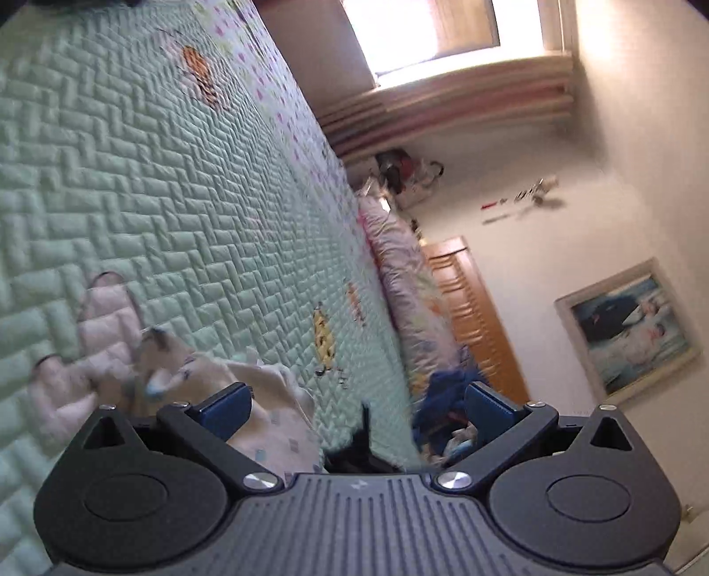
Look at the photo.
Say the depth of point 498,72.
roughly 1.78 m

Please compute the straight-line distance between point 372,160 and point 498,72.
roughly 1.19 m

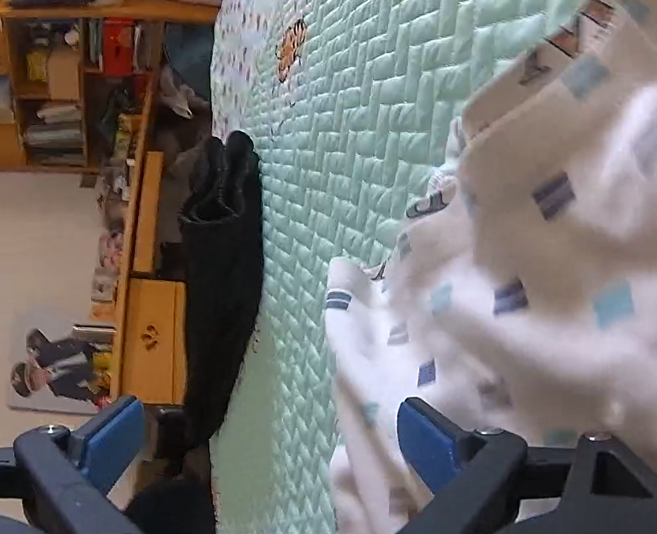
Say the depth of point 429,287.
roughly 0.20 m

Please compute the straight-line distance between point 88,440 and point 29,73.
roughly 2.41 m

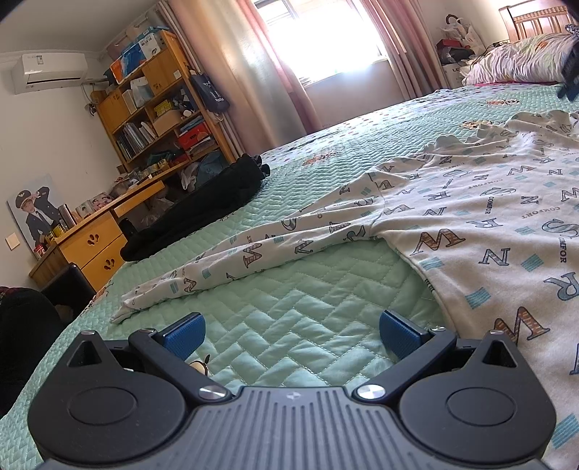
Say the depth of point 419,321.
roughly 0.13 m

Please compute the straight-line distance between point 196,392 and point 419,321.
roughly 0.11 m

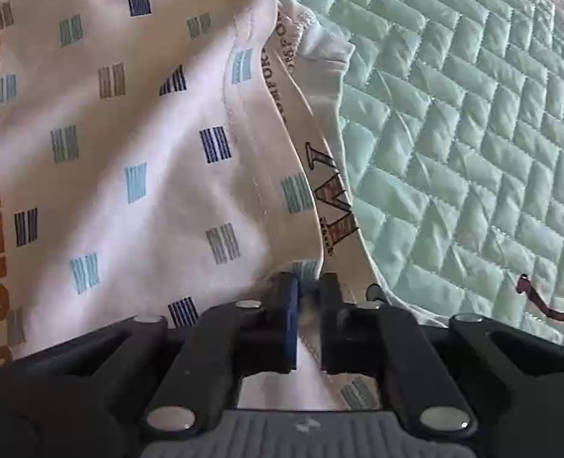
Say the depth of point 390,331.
roughly 0.08 m

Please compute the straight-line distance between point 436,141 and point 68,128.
roughly 0.15 m

